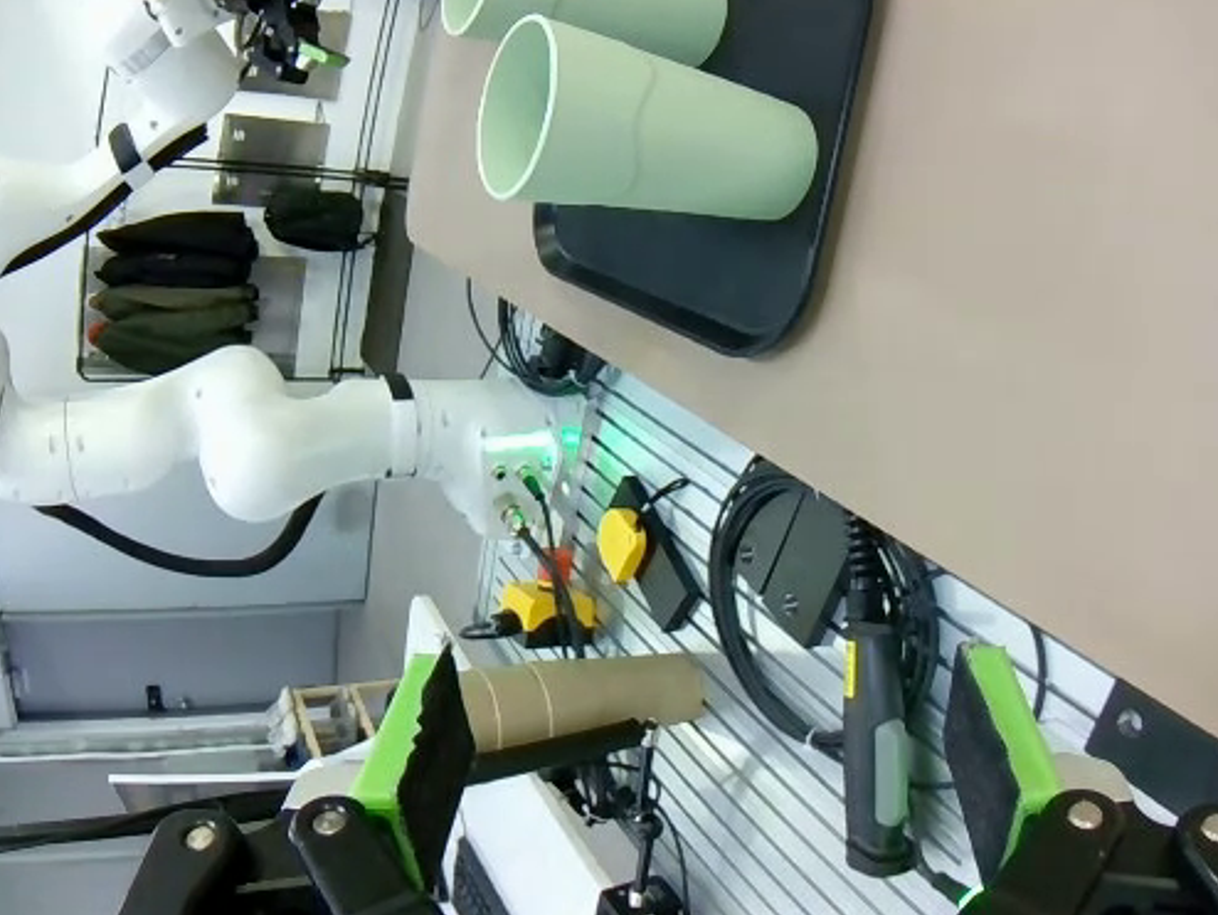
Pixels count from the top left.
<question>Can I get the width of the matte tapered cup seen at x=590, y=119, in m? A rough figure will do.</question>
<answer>0.07</answer>
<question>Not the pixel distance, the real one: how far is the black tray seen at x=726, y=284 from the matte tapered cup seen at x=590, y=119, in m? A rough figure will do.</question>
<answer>0.17</answer>
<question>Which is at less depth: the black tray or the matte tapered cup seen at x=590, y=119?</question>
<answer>matte tapered cup</answer>
